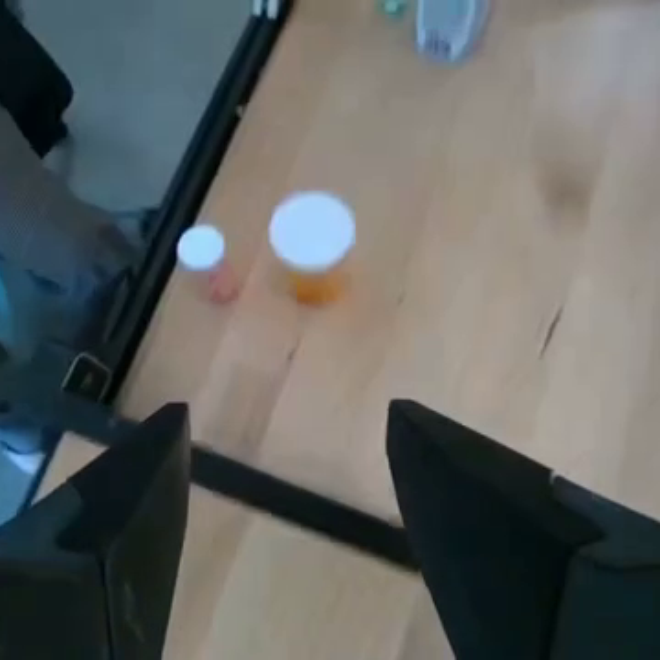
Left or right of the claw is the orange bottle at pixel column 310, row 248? right
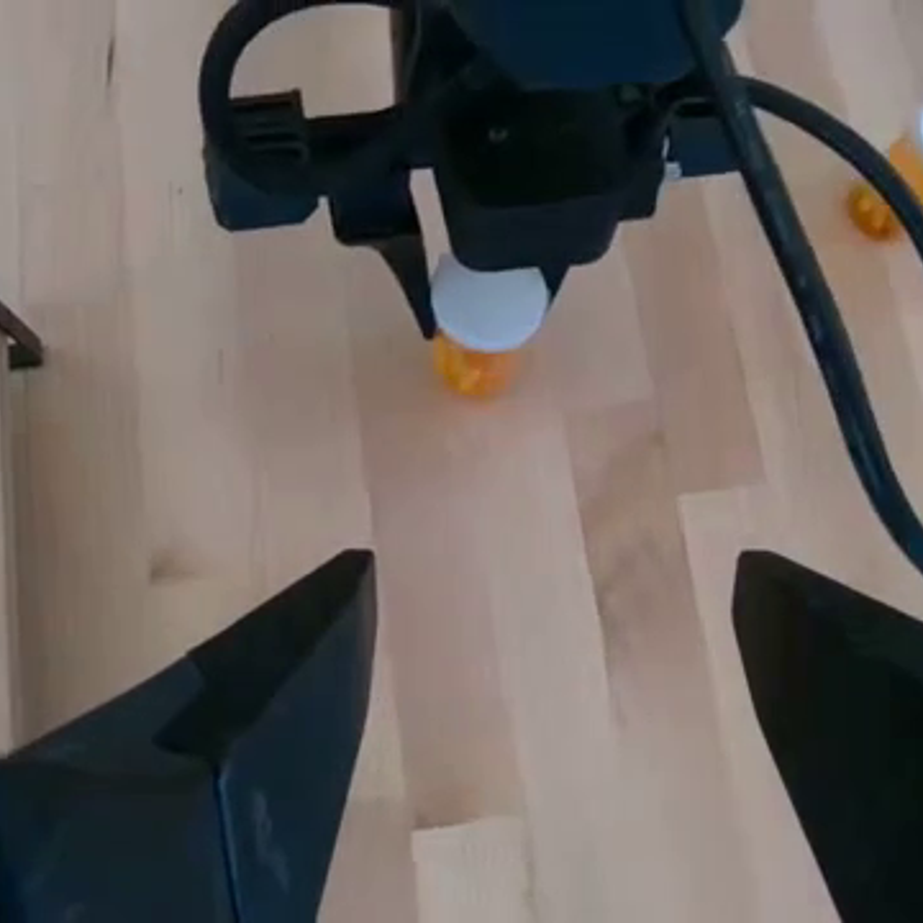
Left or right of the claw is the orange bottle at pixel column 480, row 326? left
